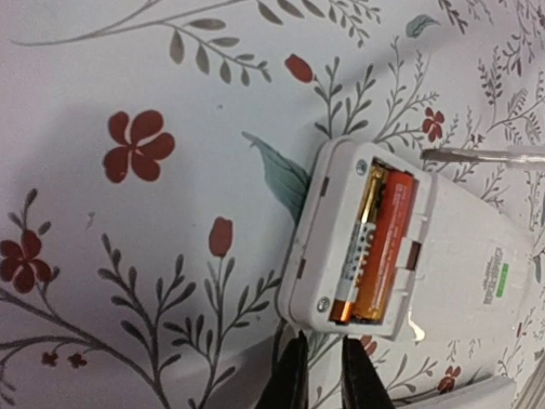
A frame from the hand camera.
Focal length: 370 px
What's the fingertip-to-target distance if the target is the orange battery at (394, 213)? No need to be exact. 4 cm.
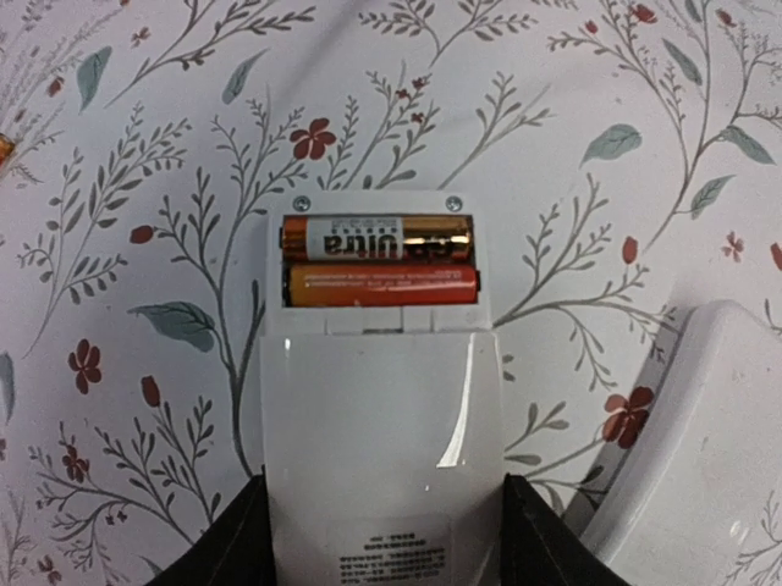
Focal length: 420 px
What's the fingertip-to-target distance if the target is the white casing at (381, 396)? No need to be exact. 3 cm.
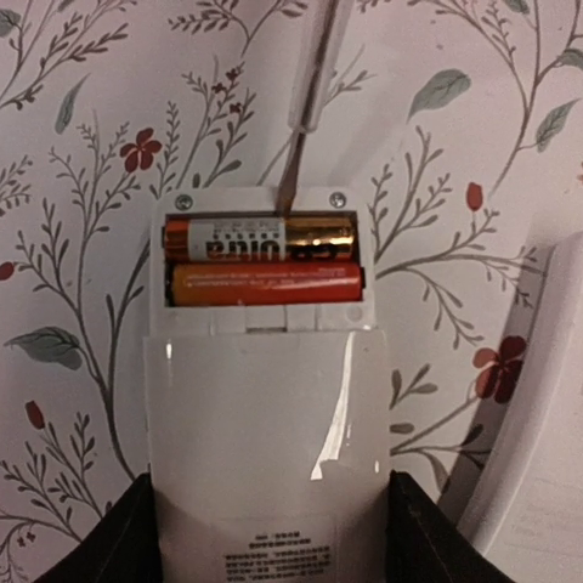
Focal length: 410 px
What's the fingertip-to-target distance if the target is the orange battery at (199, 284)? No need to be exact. 5 cm.
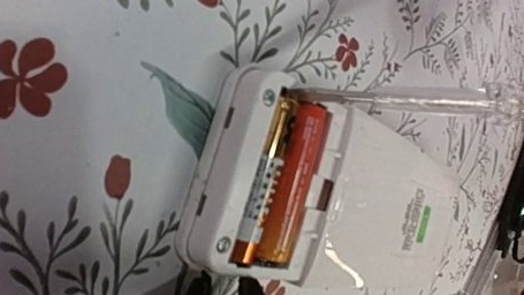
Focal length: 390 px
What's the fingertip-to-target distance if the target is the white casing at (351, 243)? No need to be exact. 4 cm.
